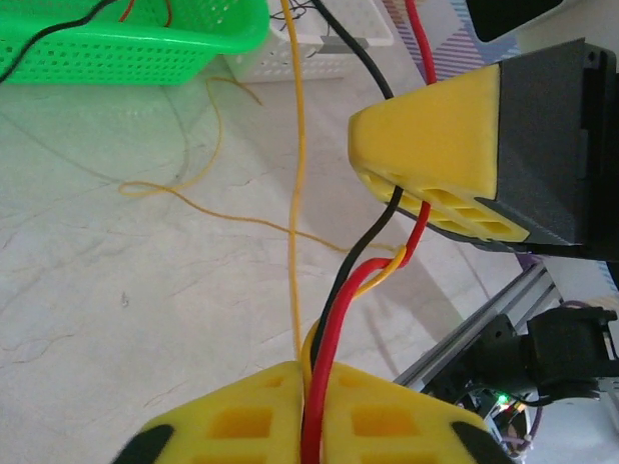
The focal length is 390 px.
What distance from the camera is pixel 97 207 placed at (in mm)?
288

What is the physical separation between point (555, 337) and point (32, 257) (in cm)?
45.2

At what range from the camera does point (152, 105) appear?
0.348 meters

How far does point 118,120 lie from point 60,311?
0.530 feet

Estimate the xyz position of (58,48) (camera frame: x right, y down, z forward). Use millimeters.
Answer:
(-158, -115, 244)

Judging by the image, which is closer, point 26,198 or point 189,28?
point 26,198

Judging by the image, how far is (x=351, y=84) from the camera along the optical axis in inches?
21.63

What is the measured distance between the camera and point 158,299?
289 millimetres

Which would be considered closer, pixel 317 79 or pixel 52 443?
pixel 52 443

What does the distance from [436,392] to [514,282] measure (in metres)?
0.291

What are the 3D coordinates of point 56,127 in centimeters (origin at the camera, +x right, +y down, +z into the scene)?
(-19.0, -7.9, 29.2)

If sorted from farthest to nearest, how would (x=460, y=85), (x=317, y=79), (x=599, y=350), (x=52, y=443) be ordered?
(x=317, y=79) > (x=599, y=350) > (x=52, y=443) > (x=460, y=85)

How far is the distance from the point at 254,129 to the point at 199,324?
0.211 metres

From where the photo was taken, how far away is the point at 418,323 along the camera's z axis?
0.447 m

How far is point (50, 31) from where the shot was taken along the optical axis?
0.215 metres

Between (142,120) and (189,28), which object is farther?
(189,28)

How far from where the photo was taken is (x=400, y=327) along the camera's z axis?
1.403 ft

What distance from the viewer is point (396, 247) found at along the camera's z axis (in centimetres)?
47.3

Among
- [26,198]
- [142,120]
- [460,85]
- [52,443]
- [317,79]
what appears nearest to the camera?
[460,85]

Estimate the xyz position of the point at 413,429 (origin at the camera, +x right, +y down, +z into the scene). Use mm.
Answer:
(17, 32, 63)

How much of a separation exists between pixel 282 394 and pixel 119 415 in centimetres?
22.7

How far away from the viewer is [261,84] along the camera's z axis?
0.442m

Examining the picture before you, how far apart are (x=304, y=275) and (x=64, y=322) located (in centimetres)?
20.1
